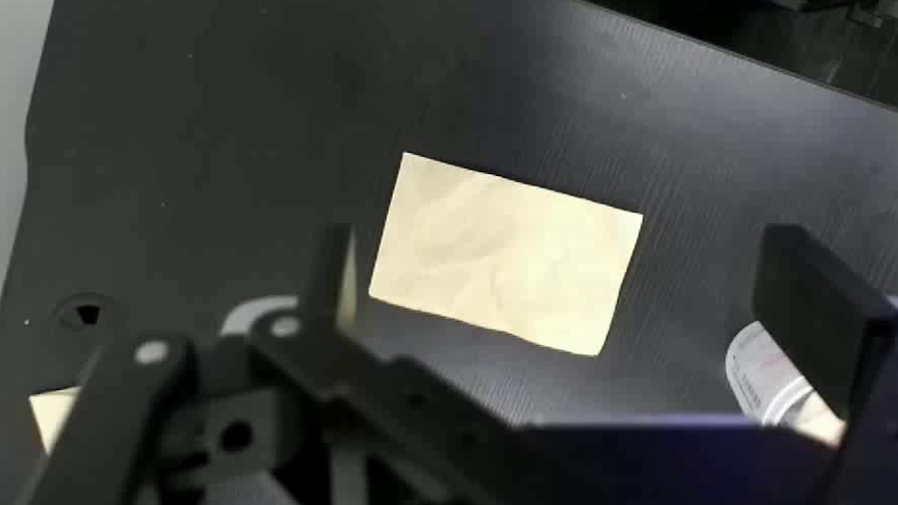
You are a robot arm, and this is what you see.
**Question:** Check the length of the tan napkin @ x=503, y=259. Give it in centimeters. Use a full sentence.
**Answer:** At full length, the tan napkin @ x=503, y=259 measures close to 16.6 centimeters.

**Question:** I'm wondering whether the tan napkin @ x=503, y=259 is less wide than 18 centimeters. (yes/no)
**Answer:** Yes

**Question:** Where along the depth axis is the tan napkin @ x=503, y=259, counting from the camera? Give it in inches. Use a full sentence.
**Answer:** The range from the camera to the tan napkin @ x=503, y=259 is 20.3 inches.

